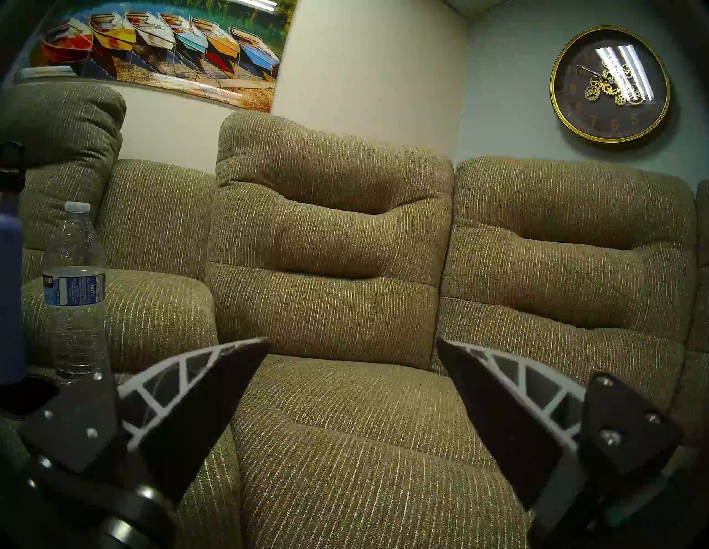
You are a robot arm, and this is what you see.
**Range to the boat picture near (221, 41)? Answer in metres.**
roughly 0.919m

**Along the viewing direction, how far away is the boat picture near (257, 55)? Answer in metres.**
roughly 1.002m

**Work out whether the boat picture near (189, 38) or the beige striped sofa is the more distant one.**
the boat picture

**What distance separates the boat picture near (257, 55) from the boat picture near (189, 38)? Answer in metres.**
roughly 0.284m

